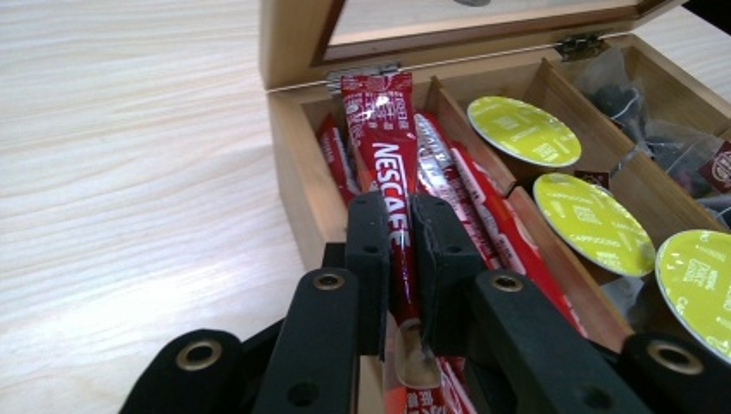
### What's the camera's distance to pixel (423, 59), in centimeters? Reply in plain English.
The distance between the lens and pixel (423, 59) is 18.0 cm.

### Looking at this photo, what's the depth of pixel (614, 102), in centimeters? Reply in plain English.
From where the picture was taken, pixel (614, 102) is about 19.2 cm away.

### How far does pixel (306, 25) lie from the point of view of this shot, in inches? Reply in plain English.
Seen from the camera, pixel (306, 25) lies at a depth of 4.8 in.

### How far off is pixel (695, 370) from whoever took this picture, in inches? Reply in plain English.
The estimated depth of pixel (695, 370) from the camera is 2.1 in.

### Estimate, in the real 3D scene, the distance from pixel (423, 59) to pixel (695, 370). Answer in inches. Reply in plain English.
The estimated distance from pixel (695, 370) to pixel (423, 59) is 6.3 in.

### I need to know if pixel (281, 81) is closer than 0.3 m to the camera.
yes

